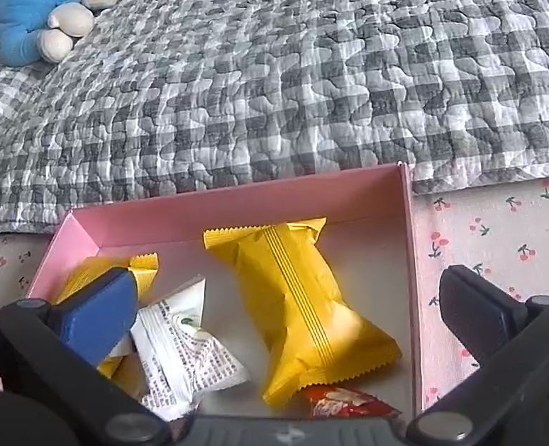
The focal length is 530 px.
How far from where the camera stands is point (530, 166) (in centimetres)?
30.9

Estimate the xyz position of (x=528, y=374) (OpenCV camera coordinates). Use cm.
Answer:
(3.6, 2.3, 6.8)

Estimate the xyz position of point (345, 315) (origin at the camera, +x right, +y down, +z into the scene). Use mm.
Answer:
(36, 48, 269)

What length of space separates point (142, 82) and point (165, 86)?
3.3 centimetres

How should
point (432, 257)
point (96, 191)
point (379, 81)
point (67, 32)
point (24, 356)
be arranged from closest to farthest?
point (24, 356), point (432, 257), point (379, 81), point (96, 191), point (67, 32)

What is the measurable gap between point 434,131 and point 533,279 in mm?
115

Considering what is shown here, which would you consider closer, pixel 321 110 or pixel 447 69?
pixel 447 69

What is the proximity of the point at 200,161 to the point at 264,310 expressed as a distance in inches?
5.83

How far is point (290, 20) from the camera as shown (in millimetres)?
433

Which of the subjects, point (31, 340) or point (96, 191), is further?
point (96, 191)

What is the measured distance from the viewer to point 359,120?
1.135 ft

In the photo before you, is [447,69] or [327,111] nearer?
[447,69]

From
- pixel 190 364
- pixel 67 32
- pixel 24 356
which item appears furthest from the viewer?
pixel 67 32

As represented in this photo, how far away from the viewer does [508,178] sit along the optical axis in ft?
1.03

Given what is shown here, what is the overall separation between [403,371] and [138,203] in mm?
213

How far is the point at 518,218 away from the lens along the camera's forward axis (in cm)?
31.3

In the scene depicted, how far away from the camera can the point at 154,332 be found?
274mm

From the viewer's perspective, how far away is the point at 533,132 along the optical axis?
30.6 cm

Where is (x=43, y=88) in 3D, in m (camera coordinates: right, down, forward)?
(-0.273, -0.151, 0.565)

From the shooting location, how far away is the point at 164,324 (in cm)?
27.8

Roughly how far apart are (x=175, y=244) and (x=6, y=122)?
1.169 ft

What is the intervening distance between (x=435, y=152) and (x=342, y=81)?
0.272 ft

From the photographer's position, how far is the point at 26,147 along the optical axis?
0.48 m
